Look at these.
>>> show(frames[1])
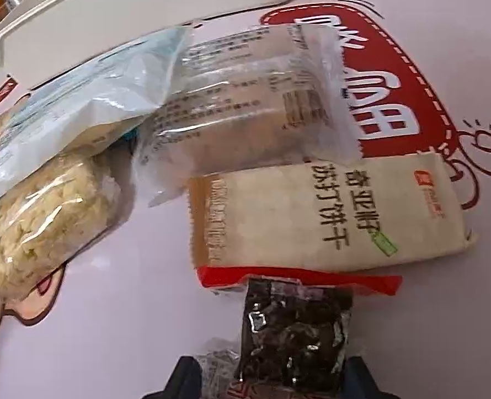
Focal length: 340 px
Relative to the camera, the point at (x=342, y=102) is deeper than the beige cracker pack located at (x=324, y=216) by 2.1 centimetres.
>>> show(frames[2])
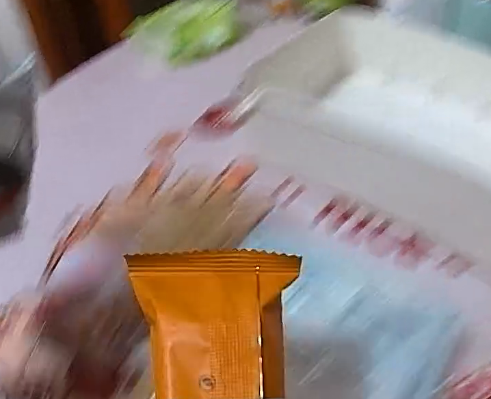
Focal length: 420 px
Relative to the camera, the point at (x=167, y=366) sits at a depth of 10.2 centimetres.
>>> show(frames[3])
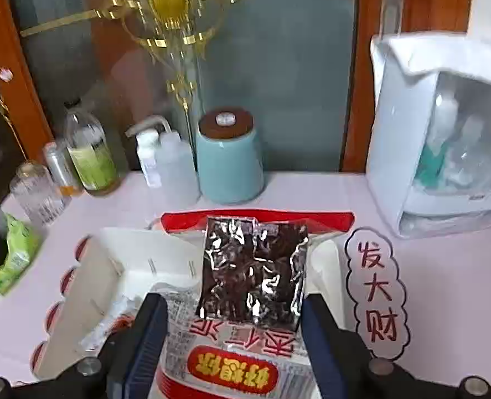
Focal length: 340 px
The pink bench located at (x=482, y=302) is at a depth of 39.1 centimetres.
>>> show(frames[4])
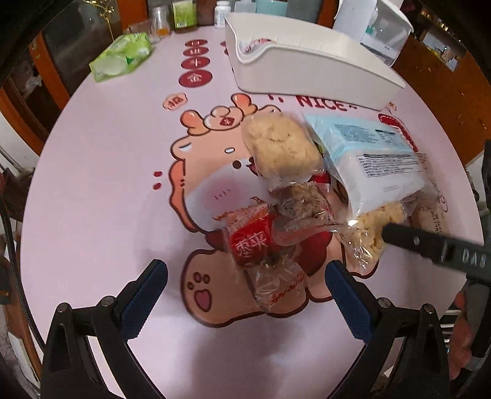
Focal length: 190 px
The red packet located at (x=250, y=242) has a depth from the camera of 13.1 centimetres.
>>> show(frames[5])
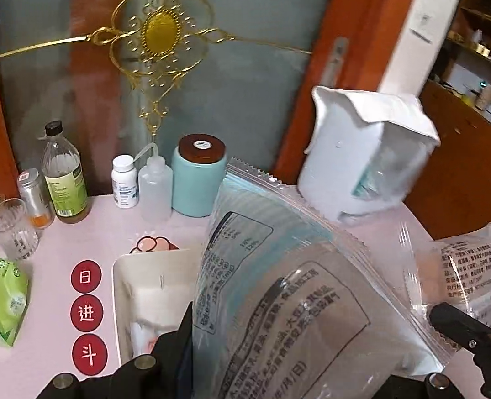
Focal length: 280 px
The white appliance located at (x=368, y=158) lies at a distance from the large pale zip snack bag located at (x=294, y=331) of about 45.7 centimetres.
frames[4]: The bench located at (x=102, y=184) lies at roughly 16.8 centimetres from the camera.
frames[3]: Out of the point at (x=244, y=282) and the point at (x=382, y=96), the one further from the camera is the point at (x=382, y=96).
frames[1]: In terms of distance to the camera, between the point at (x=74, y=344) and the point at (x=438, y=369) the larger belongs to the point at (x=74, y=344).
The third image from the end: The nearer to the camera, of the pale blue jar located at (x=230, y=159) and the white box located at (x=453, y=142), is the white box.
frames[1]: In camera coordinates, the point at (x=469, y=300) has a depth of 11.8 centimetres.
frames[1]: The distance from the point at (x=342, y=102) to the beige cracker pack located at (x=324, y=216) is 6.2 centimetres.
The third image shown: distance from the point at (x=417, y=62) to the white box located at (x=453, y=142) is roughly 13.7 centimetres
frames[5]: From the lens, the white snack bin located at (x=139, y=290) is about 39.0 centimetres away.
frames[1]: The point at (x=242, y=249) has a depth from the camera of 13.7 centimetres.
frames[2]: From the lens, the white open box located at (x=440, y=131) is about 40.5 centimetres away.
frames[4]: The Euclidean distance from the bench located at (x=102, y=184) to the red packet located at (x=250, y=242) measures 17.6 centimetres.
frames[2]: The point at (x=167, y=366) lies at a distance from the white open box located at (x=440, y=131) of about 39.6 centimetres.
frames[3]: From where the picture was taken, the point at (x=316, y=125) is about 60.7 centimetres away.
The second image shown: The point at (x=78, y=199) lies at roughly 36.2 centimetres from the camera.
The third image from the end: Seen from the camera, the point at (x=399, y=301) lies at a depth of 41.3 centimetres.
